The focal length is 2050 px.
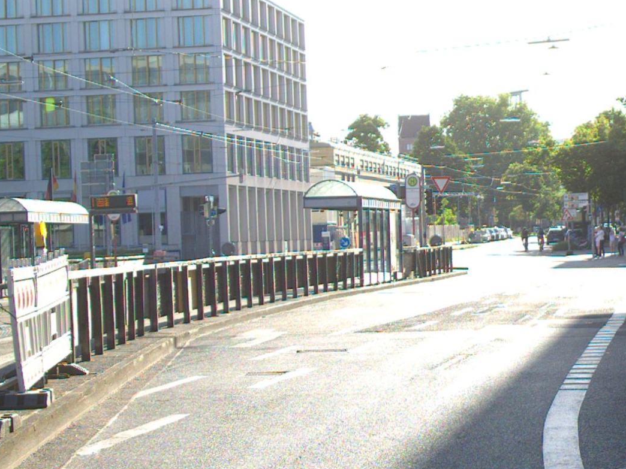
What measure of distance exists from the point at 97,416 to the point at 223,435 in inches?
86.2

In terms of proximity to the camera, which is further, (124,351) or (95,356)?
(124,351)

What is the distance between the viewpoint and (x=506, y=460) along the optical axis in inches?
526

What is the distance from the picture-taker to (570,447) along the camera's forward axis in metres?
14.1

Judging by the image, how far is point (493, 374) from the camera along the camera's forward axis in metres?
20.6

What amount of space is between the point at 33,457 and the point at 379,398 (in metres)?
5.26

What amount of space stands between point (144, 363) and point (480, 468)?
9.30m

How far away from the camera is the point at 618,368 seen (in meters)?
21.4

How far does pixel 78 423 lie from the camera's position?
52.9 ft

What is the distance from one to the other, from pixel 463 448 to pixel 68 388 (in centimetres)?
388

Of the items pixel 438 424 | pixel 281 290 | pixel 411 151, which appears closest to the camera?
pixel 438 424

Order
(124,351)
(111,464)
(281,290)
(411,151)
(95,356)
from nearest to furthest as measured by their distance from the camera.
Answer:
(111,464)
(95,356)
(124,351)
(281,290)
(411,151)

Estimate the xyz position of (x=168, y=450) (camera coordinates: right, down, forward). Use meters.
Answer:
(-1.00, 1.49, 14.31)

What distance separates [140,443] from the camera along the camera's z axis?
14.9 meters

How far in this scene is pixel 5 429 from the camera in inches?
535

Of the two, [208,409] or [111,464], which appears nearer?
[111,464]

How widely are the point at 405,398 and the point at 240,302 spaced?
67.1ft

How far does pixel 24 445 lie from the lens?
13456 millimetres

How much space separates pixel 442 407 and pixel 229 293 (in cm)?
2022

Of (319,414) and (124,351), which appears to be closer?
(319,414)

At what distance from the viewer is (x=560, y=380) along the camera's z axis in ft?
64.7

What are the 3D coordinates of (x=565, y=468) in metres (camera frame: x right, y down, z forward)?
(1.59, 1.47, 12.88)

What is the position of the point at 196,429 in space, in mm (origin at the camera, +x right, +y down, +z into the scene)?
(-893, 1488, 15803)
